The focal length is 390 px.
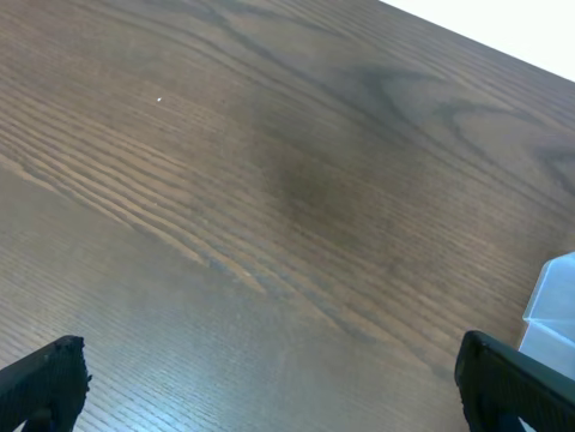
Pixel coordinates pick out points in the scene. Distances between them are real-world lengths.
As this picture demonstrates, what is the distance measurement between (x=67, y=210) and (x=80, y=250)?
0.041 metres

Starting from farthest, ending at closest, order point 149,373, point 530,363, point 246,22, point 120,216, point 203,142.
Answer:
point 246,22 → point 203,142 → point 120,216 → point 149,373 → point 530,363

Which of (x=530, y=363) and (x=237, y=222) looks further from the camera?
(x=237, y=222)

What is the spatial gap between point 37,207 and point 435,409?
15.90 inches

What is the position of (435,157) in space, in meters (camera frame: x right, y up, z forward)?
(0.151, 0.060, 0.408)

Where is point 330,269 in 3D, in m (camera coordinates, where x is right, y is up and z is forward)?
(0.039, -0.050, 0.366)

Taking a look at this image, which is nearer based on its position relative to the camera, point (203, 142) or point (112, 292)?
point (112, 292)

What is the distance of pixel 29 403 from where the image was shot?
71 mm

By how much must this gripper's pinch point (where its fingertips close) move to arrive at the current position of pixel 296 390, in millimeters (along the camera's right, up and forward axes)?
(14, -117, 241)

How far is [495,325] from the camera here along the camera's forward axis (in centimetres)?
37.2

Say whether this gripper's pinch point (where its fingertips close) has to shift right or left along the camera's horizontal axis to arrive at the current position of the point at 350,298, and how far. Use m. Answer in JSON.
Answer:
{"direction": "right", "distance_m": 0.064}

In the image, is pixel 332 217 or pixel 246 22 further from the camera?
pixel 246 22

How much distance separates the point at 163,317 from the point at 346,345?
165mm

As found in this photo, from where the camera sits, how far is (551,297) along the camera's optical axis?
381 millimetres

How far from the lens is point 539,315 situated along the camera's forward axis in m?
0.375

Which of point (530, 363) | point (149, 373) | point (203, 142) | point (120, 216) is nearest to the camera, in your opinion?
point (530, 363)

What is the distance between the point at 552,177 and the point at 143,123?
42.5 centimetres

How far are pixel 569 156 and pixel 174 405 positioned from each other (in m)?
0.464

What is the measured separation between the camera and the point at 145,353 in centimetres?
32.8

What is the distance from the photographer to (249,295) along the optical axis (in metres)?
0.351

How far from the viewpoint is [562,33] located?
408 millimetres

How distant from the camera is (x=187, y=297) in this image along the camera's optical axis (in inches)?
13.54

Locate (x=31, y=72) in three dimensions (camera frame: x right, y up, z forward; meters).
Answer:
(-0.262, 0.147, 0.380)

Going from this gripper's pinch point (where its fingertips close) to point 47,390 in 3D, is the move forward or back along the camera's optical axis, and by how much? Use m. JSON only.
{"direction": "back", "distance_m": 0.019}

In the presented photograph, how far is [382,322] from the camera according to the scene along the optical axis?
1.180 ft

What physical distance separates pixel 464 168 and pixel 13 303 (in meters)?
0.447

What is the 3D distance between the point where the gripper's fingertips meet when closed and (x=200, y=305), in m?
0.263
